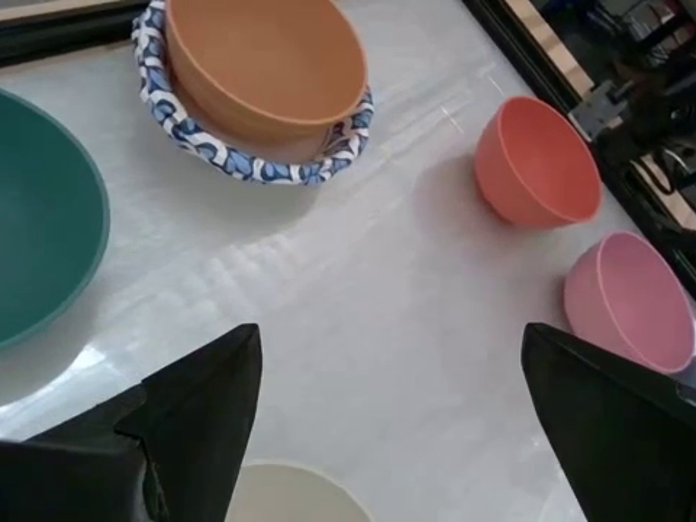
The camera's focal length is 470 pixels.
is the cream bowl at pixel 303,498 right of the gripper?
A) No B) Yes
A
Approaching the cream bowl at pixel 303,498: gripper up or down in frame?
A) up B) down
B
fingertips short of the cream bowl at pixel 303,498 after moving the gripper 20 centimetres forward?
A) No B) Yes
A
